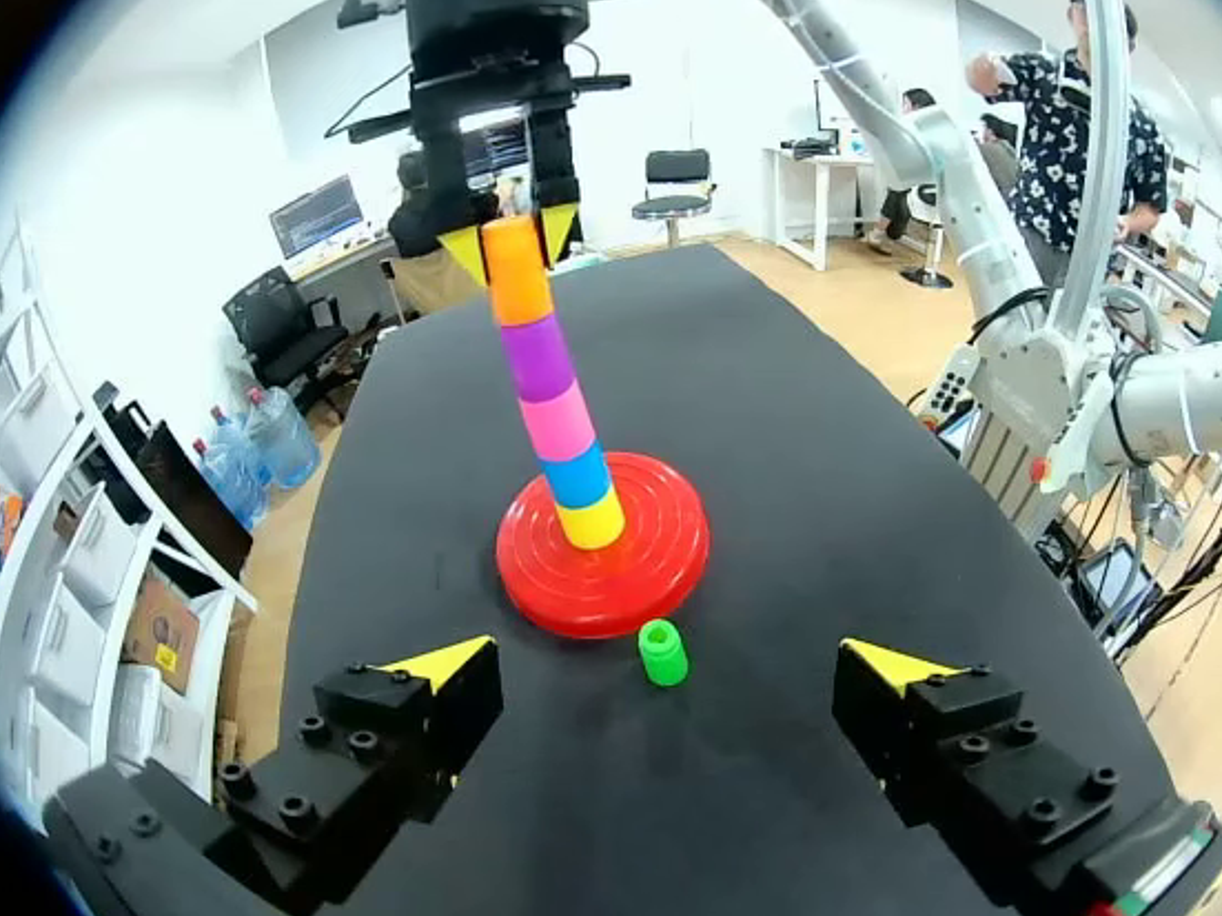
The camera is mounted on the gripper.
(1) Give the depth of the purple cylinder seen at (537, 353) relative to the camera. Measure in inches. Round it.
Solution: 10 inches.
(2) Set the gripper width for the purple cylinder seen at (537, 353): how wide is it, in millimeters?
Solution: 33 millimeters.
